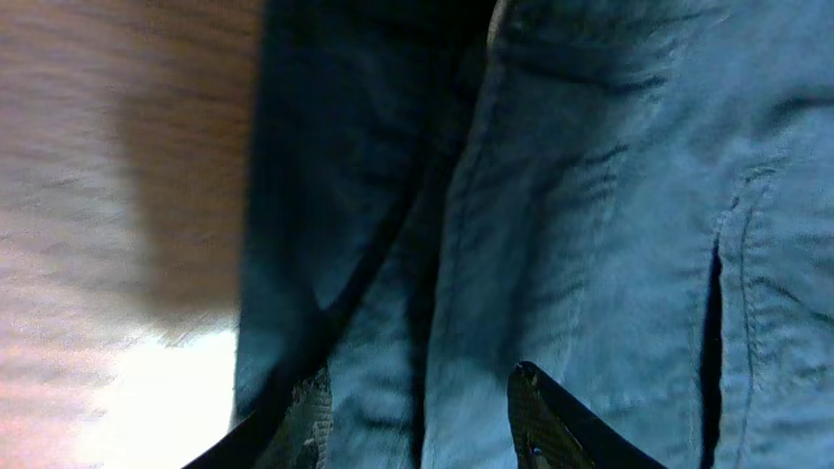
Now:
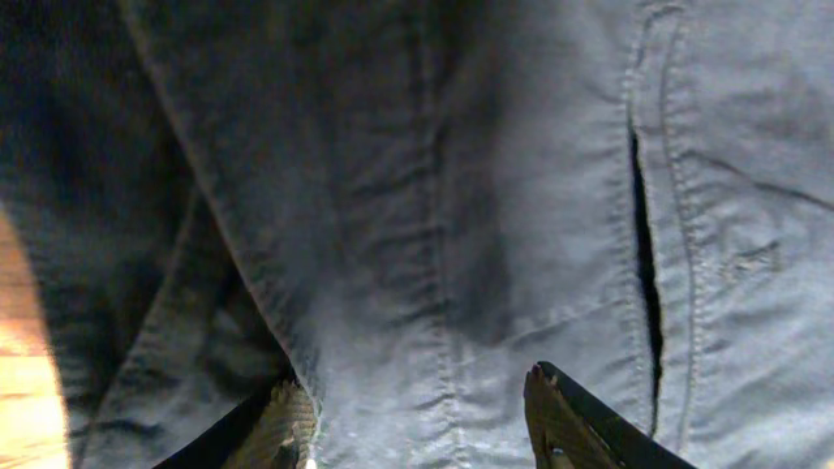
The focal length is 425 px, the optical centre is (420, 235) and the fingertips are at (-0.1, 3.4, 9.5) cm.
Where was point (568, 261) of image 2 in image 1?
[647, 354]
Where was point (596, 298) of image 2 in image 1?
[663, 389]
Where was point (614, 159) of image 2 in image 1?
[698, 276]
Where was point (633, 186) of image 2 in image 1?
[708, 300]
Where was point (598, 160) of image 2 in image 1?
[686, 276]
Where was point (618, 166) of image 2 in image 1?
[700, 282]
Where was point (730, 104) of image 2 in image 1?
[797, 243]
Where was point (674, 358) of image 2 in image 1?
[725, 453]
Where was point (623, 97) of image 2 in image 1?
[715, 229]
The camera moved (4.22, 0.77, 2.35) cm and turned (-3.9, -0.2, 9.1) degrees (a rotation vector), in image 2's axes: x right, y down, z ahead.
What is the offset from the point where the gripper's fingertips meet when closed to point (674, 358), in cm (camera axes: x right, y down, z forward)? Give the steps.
In image 1: (725, 453)
Lens distortion: small
Without the rotation = (725, 453) rotated by (3.9, 0.2, -9.1) degrees = (746, 369)
Parallax in x = 746 - 674 = 72 px
Pixels from centre = 746 - 420 = 326 px
Depth = (focal length * move right - pixels from centre * move ahead) / parallax = (425 * 4.22 - 326 * 2.35) / 72 = (1793.5 - 766.1) / 72 = 1027.4 / 72 = 14.3 cm
Right of the camera = (x - centre x) * depth / focal length = (674 - 420) * 14.3 / 425 = 8.5 cm
Down from the camera = (y - centre y) * depth / focal length = (358 - 235) * 14.3 / 425 = 4.1 cm
Offset = (right, down, depth) - fingertips = (8.5, 4.1, 14.3) - (-0.1, 3.4, 9.5) = (8.6, 0.7, 4.8) cm
If I closed now, would that point be between the fingertips? no
